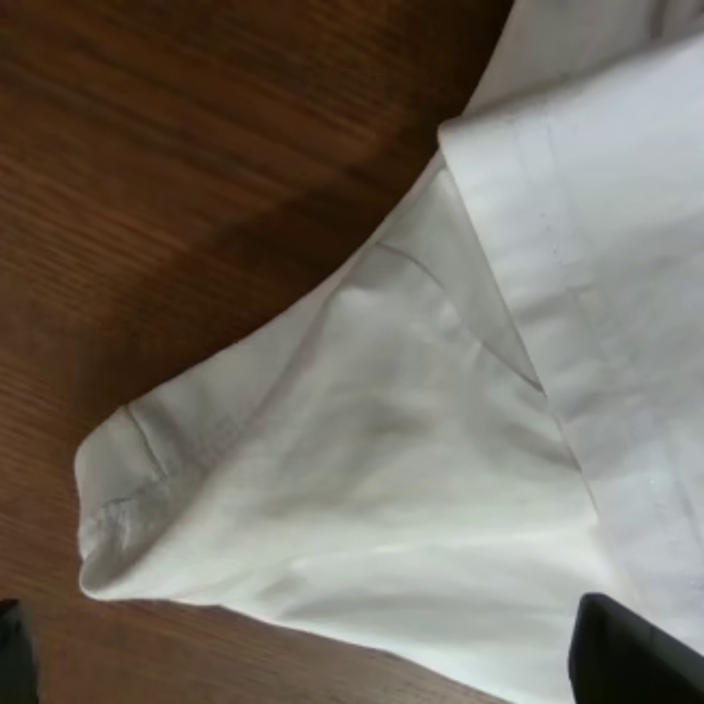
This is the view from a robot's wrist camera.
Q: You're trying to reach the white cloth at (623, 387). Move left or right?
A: Right
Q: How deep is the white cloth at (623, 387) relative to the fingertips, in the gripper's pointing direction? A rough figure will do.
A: 0.08 m
